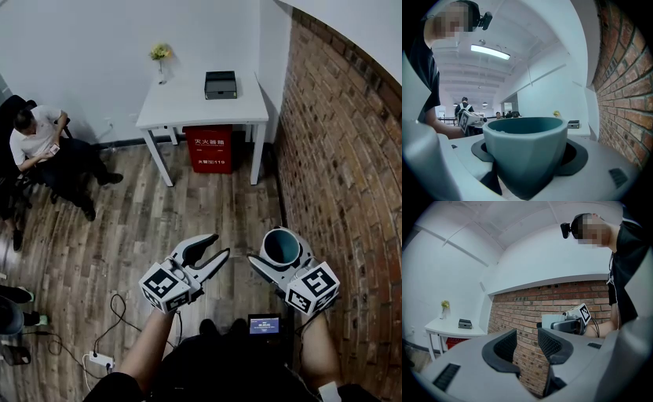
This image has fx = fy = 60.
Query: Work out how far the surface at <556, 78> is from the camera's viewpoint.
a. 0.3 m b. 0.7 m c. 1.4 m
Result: c. 1.4 m
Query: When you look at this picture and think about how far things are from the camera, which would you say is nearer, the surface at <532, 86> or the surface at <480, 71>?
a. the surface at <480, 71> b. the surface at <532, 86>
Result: b. the surface at <532, 86>
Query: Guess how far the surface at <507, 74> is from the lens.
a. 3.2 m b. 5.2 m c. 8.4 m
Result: a. 3.2 m
